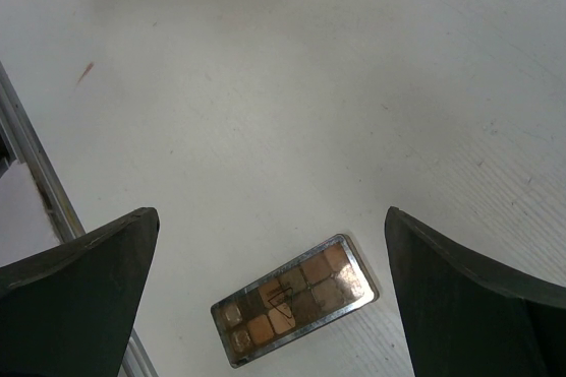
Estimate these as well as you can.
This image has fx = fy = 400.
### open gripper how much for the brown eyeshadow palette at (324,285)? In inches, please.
The brown eyeshadow palette at (324,285) has a width of 2.0 in.

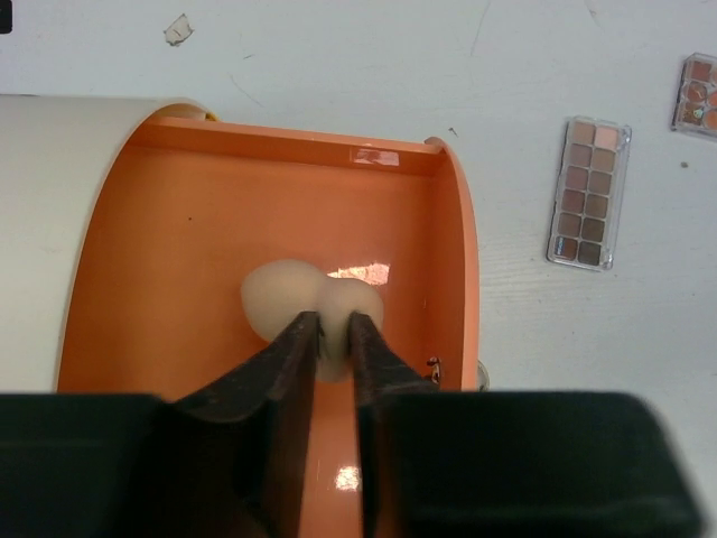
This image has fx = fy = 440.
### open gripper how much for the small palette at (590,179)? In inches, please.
The small palette at (590,179) has a width of 2.2 in.

